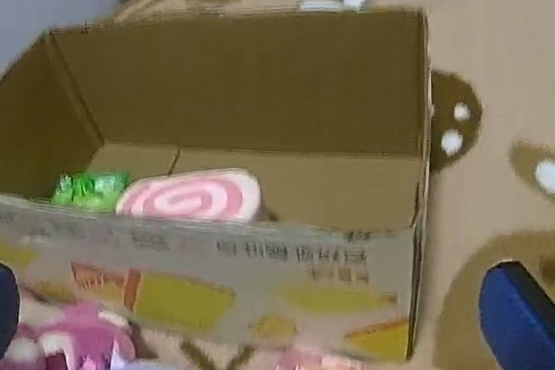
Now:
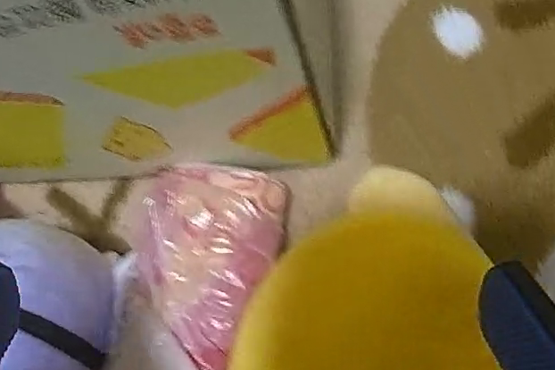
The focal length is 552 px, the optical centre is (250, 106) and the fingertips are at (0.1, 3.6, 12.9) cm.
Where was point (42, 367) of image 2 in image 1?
out of view
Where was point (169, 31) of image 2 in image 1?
[338, 276]
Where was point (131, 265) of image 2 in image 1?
out of view
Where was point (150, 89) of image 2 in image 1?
[304, 301]
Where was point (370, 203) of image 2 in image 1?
out of view
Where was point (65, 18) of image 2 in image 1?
[274, 255]
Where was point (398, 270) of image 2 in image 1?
out of view
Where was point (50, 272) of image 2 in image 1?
out of view
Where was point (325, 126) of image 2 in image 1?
[410, 340]
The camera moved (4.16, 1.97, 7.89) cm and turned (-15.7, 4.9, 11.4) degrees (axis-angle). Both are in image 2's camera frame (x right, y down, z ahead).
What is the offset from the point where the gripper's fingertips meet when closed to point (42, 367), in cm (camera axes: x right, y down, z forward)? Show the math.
Match in image 1: out of view, so can't triangulate
Estimated depth ≈ 13.7 cm
Right of the camera ≈ -5.9 cm
Down from the camera ≈ 7.5 cm
Offset = (right, down, depth) − fingertips = (-5.9, 7.5, 13.7) − (0.1, 3.6, 12.9) = (-6.0, 3.9, 0.8) cm
If I closed now, would that point be between the fingertips? no
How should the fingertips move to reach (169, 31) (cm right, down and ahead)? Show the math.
Match in image 1: (338, 276)
Lens distortion: small
Corrected for the turn = (338, 276) rotated by (15.7, -4.9, -11.4) degrees = (303, 105)
Shift in x = 303 − 169 = 134 px
Pixels from centre = 303 − 250 = 53 px
Depth = (focal length × move right − pixels from centre × move ahead) ÷ shift = (552 × 4.16 − 53 × 7.89) ÷ 134 = (2296.32 − 418.17) ÷ 134 = 1878.15 ÷ 134 = 14.0 cm
Right of the camera = (x − centre x) × depth ÷ focal length = (169 − 250) × 14.0 ÷ 552 = -2.1 cm
Down from the camera = (y − centre y) × depth ÷ focal length = (31 − 106) × 14.0 ÷ 552 = -1.9 cm
Offset = (right, down, depth) − fingertips = (-2.1, -1.9, 14.0) − (0.1, 3.6, 12.9) = (-2.2, -5.5, 1.1) cm
If I closed now, would that point be between the fingertips? no
